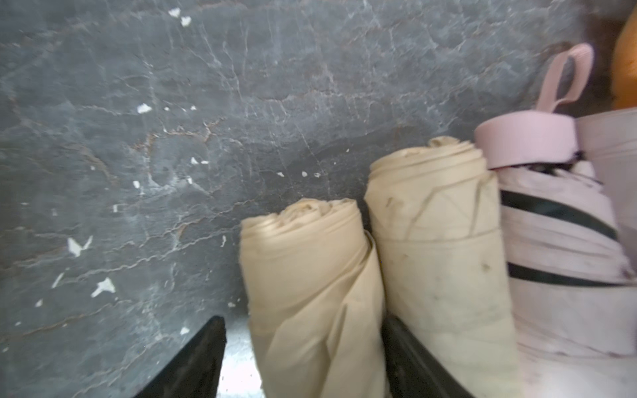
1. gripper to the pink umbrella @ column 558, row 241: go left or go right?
Should be right.
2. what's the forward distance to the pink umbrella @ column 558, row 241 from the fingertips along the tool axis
19 millimetres or so.
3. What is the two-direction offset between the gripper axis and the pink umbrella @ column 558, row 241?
Move 105 millimetres to the right and 29 millimetres up.
